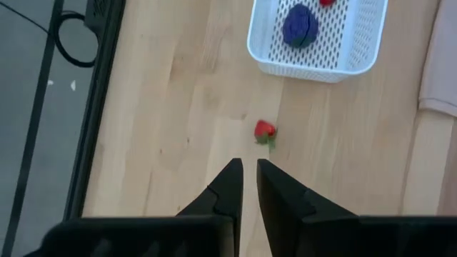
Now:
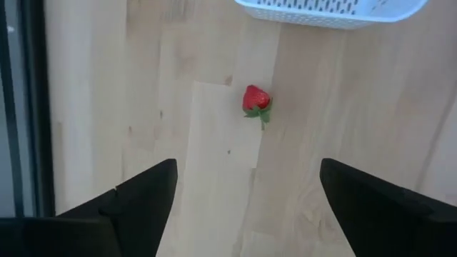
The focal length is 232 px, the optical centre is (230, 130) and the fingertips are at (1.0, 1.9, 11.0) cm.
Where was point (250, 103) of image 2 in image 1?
[260, 132]
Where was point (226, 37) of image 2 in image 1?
[244, 86]
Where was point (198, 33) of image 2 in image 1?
[223, 82]
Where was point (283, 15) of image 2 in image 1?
[285, 69]
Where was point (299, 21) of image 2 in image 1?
[296, 74]
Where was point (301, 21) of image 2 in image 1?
[298, 75]
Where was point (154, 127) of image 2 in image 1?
[181, 151]
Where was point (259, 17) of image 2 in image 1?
[268, 72]
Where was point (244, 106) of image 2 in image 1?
[255, 135]
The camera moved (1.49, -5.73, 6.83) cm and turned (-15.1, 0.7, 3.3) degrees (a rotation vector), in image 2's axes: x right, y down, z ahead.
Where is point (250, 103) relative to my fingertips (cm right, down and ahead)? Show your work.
Same point in image 1: (260, 132)
Lens distortion: small
With the camera's turn undone = (260, 132) rotated by (15.1, -0.7, -3.3) degrees = (256, 68)
Disparity in y = 68 - 103 = -35 px
Pixels from centre = 68 - 130 = -62 px
Depth = (focal length × move down - pixels from centre × move ahead) / disparity = (232 × (-5.73) - (-62) × 6.83) / (-35) = (-1329.36 - (-423.46)) / (-35) = -905.9 / (-35) = 25.9 cm
Right of the camera = (x - centre x) × depth / focal length = (250 - 230) × 25.9 / 232 = 2.2 cm
Down from the camera = (y - centre y) × depth / focal length = (103 - 130) × 25.9 / 232 = -3.0 cm
From the fingertips = (right, down, depth) - fingertips = (2.2, -3.0, 25.9) - (1.0, 1.9, 11.0) = (1.2, -4.9, 14.9) cm
Is that point where the fingertips would close? no
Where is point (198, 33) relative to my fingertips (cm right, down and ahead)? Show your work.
Same point in image 1: (223, 82)
Lens distortion: small
With the camera's turn undone = (223, 82) rotated by (15.1, -0.7, -3.3) degrees = (214, 13)
Disparity in y = 13 - 33 = -20 px
Pixels from centre = 13 - 130 = -117 px
Depth = (focal length × move down - pixels from centre × move ahead) / disparity = (232 × (-5.73) - (-117) × 6.83) / (-20) = (-1329.36 - (-799.11)) / (-20) = -530.25 / (-20) = 26.5 cm
Right of the camera ≈ -3.6 cm
Down from the camera ≈ -11.3 cm
From the fingertips = (right, down, depth) - fingertips = (-3.6, -11.3, 26.5) - (1.0, 1.9, 11.0) = (-4.6, -13.2, 15.5) cm
Is that point where the fingertips would close? no
